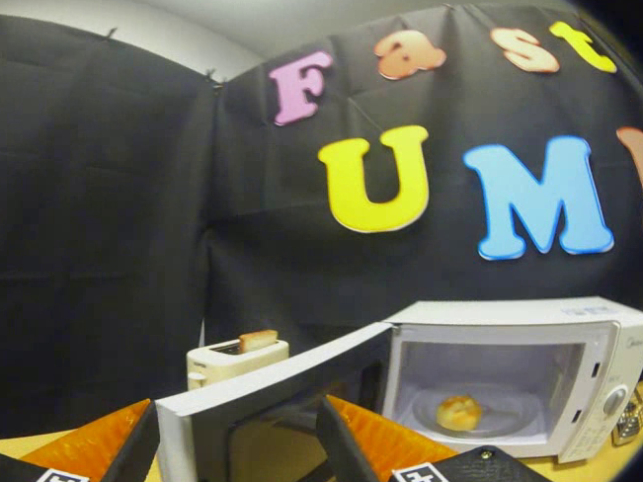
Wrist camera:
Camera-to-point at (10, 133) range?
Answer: 53 cm
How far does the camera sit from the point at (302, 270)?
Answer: 88 cm
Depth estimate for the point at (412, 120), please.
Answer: 79 cm
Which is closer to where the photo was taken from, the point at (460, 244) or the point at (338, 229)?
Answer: The point at (460, 244)
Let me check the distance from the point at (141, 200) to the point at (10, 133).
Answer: 49 cm
